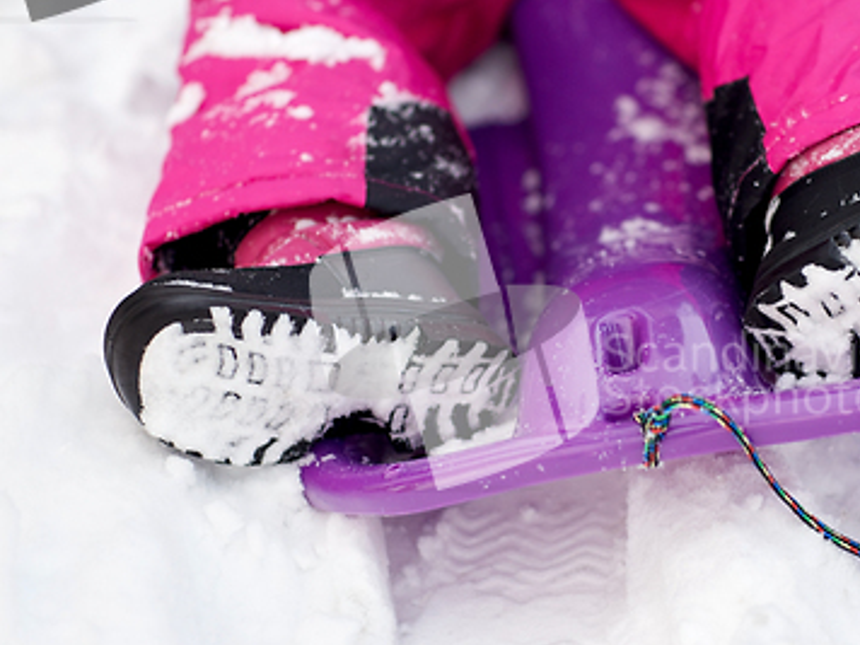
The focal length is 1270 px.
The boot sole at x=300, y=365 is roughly 8.4 cm across.
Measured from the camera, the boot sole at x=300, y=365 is 56.3 cm away.
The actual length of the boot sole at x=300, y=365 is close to 18.0 cm.
